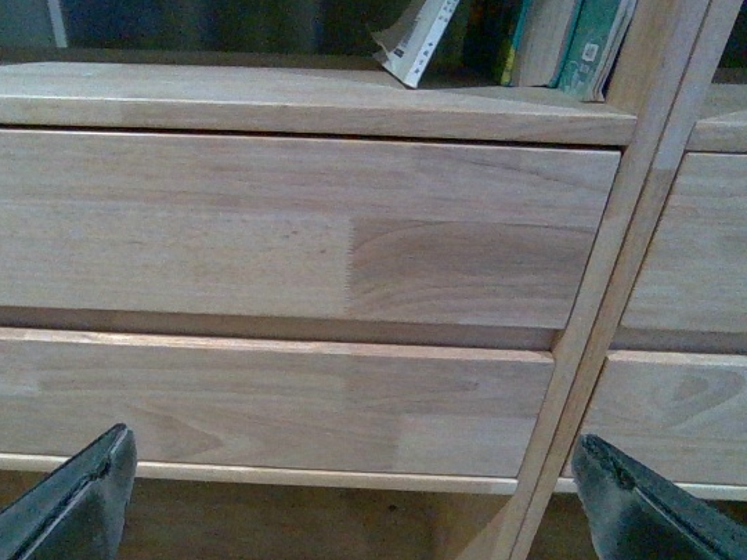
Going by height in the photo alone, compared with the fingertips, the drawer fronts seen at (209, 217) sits higher.
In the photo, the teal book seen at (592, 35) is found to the right of the gripper.
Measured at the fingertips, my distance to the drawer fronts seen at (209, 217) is 0.300 meters.
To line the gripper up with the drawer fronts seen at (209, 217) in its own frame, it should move 0.072 meters to the left and 0.050 meters down.
